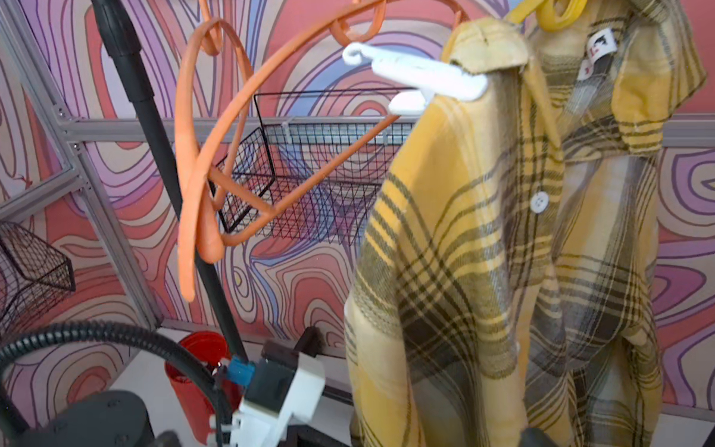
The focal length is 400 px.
Find the depth of the point at (549, 302).
A: 28.2 cm B: 9.8 cm C: 16.6 cm
A
the depth at the point at (636, 172)?
A: 30.5 cm B: 19.0 cm C: 49.0 cm D: 78.8 cm
A
How far from the camera would you say the point at (284, 158) is?
A: 68.3 cm B: 43.8 cm
A
What's the distance from my viewpoint to the point at (672, 260)?
A: 57.2 cm B: 128.7 cm C: 85.8 cm
A
